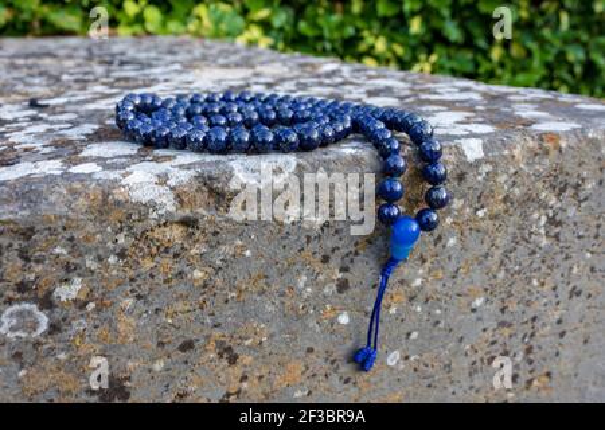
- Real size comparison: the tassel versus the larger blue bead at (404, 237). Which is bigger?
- The tassel.
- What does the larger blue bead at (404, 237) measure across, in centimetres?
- About 0.9 cm.
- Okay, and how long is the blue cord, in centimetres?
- About 4.0 cm.
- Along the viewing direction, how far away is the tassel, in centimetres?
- About 39.0 cm.
